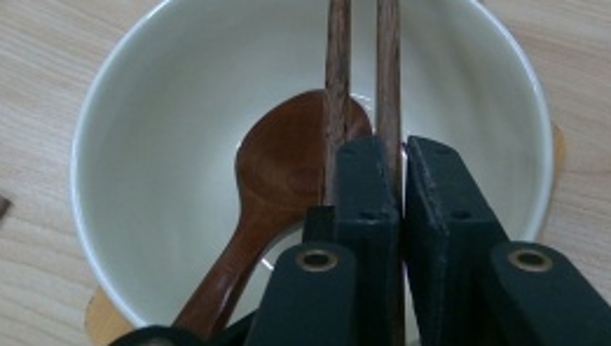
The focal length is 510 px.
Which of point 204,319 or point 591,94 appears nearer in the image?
point 204,319

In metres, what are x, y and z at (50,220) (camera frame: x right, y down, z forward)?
(-0.096, 0.018, 0.202)

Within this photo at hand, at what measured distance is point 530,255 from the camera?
70 millimetres

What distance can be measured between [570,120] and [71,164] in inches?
6.96

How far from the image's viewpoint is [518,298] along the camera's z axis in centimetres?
6.2

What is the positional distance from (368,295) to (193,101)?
0.108 meters

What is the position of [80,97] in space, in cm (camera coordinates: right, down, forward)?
(-9.5, -3.3, 22.3)

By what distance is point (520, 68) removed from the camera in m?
0.129

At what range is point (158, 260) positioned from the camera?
5.59 inches

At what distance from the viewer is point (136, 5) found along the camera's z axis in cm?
24.0

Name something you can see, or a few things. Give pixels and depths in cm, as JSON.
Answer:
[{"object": "spoon", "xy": [286, 157], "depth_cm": 15.8}]

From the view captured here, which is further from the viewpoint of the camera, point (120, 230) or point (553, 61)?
point (553, 61)

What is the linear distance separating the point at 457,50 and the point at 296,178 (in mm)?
62

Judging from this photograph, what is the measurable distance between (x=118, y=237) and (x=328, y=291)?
0.083m

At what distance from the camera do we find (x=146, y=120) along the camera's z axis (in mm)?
153

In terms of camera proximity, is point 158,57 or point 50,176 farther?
point 50,176

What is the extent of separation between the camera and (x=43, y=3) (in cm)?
24.7

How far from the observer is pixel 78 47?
0.234 meters
